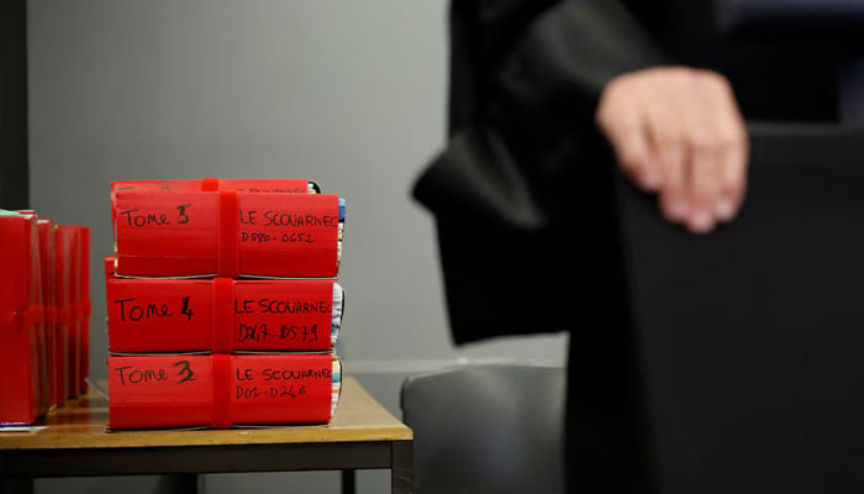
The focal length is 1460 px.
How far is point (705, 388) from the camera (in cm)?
106.8
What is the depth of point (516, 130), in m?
1.14
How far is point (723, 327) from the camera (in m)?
1.07
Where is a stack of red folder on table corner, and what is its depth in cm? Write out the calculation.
Pixel: (224, 303)
Edges: (201, 426), (246, 182)
Apparent size = √((246 - 201)² + (426 - 182)²) = 248 px
Actual size ≈ 35.2 cm
Distance = focal length · actual size / apparent size = 1460 · 35.2 / 248 = 207.2 cm
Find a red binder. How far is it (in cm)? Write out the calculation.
Pixel: (219, 314)
Edges: (108, 314), (340, 311)
Apparent size = √((340 - 108)² + (314 - 311)²) = 232 px
Actual size ≈ 32.8 cm
Distance = focal length · actual size / apparent size = 1460 · 32.8 / 232 = 206.4 cm
